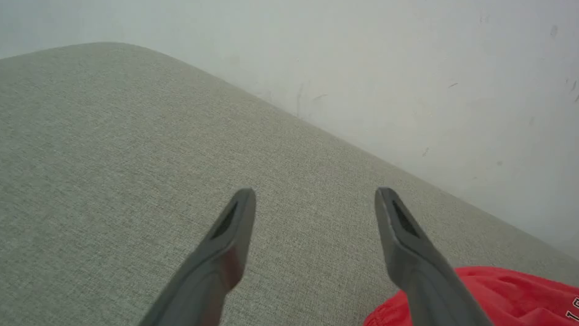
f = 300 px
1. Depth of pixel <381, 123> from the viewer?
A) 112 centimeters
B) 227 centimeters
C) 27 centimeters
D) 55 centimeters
D) 55 centimeters
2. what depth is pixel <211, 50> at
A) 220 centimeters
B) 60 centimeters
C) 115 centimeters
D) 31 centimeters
B) 60 centimeters
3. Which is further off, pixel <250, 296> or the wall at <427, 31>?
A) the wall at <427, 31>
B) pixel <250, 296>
A) the wall at <427, 31>
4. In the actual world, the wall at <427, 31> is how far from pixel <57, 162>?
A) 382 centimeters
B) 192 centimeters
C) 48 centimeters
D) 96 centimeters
C) 48 centimeters
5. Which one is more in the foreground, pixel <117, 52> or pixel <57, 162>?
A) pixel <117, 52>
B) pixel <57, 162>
B) pixel <57, 162>
